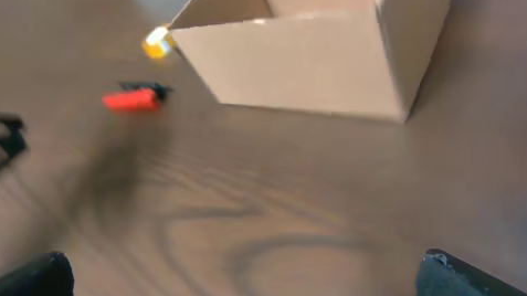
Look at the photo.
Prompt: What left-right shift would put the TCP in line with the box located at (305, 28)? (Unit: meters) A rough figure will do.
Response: Right by 0.04m

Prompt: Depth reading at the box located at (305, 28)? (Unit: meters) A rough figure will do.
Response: 0.23m

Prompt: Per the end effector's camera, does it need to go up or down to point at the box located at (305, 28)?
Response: Up

